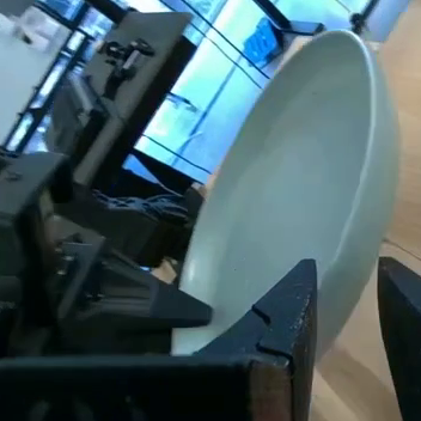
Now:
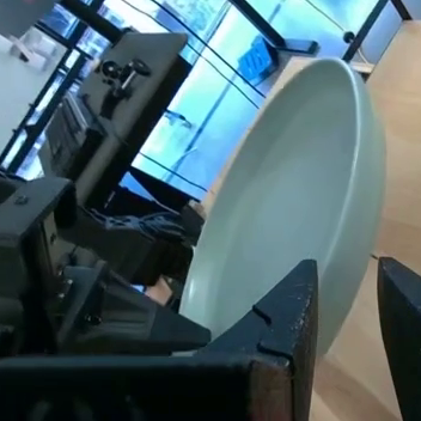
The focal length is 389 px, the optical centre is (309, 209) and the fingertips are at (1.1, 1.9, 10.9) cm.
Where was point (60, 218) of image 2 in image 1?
[56, 195]
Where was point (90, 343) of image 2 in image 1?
[90, 320]
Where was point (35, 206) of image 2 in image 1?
[29, 182]
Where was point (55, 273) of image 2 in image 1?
[53, 250]
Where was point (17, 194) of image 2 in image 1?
[9, 170]
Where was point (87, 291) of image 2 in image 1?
[87, 267]
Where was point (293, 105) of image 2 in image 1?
[299, 81]
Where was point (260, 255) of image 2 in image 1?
[264, 237]
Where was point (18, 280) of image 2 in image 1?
[15, 258]
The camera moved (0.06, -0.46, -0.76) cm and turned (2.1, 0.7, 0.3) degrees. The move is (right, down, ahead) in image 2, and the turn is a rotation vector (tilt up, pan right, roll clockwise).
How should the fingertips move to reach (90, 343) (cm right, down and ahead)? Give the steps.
Same point in image 1: (90, 320)
Lens distortion: small
Corrected for the turn = (90, 320) rotated by (-2.1, -0.7, -0.3) degrees = (82, 338)
Shift in x = 82 - 90 = -8 px, too small to triangulate
Estimated depth: about 20.5 cm
Right of the camera: about -11.7 cm
Down from the camera: about 7.2 cm
Offset = (right, down, depth) - fingertips = (-11.7, 7.2, 20.5) - (1.1, 1.9, 10.9) = (-12.8, 5.3, 9.6) cm
Is that point where the fingertips would close? no
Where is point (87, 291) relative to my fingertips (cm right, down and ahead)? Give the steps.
Same point in image 1: (87, 267)
Lens distortion: small
Corrected for the turn = (87, 267) rotated by (-2.1, -0.7, -0.3) degrees = (80, 283)
Shift in y = 283 - 291 = -8 px, too small to triangulate
Estimated depth: about 21.4 cm
Right of the camera = (x - centre x) * depth / focal length = (87 - 309) * 21.4 / 389 = -12.2 cm
Down from the camera = (y - centre y) * depth / focal length = (291 - 209) * 21.4 / 389 = 4.5 cm
Offset = (right, down, depth) - fingertips = (-12.2, 4.5, 21.4) - (1.1, 1.9, 10.9) = (-13.3, 2.6, 10.5) cm
Is that point where the fingertips would close? no
